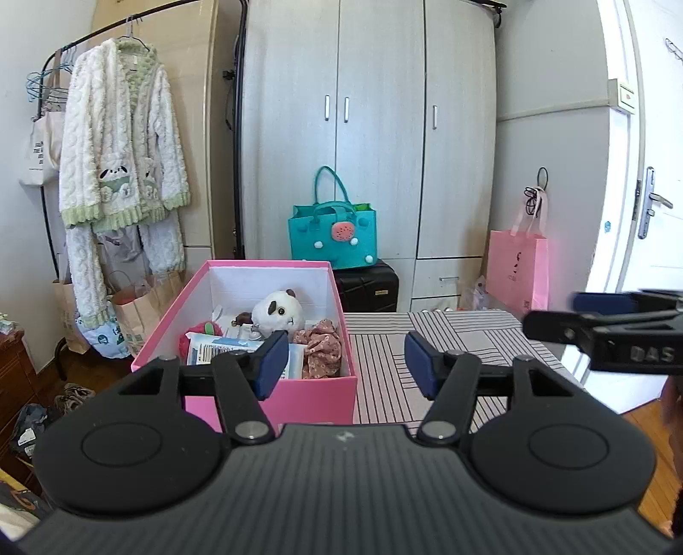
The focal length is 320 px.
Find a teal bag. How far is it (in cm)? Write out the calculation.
Pixel: (337, 232)
Edge pixels: (290, 218), (376, 216)
Span in pixels = √((376 - 290)² + (218 - 216)²) = 86 px
Physical span ≈ 27.5 cm
Depth = focal length · physical span / span in pixels = 320 · 27.5 / 86 = 102.3 cm
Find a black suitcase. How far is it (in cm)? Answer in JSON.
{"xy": [366, 290], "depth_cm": 105.5}
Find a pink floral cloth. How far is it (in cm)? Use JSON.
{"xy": [321, 340], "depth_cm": 33.9}
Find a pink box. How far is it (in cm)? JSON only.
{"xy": [231, 284], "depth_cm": 48.1}
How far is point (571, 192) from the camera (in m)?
0.771
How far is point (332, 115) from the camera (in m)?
1.052
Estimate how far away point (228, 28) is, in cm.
105.8
